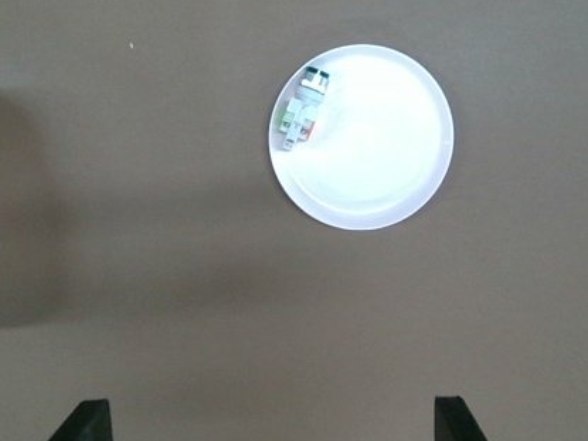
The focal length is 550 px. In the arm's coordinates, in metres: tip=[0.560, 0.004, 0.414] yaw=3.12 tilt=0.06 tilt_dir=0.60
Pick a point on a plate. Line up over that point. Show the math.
Plate: at (373, 160)
Going straight down, the gripper lands at: (312, 209)
Gap right in the image ≈ 0.062 m
Gap up in the image ≈ 0.047 m
Image right, in the arm's axes = (cos(yaw), sin(yaw)) = (cos(3.12), sin(3.12)) = (-1.000, 0.022)
Image up, in the arm's axes = (-sin(yaw), cos(yaw)) = (-0.022, -1.000)
Move = gap right × image right + gap up × image up = 0.062 × (-1.000, 0.022) + 0.047 × (-0.022, -1.000) = (-0.063, -0.046) m
Target = tip + move = (0.560, 0.004) + (-0.063, -0.046) = (0.497, -0.042) m
Length of the move = √((-0.063)² + (-0.046)²) = 0.078 m
Lined up before the move (within 0.02 m)? 0.078 ≥ 0.02, so no
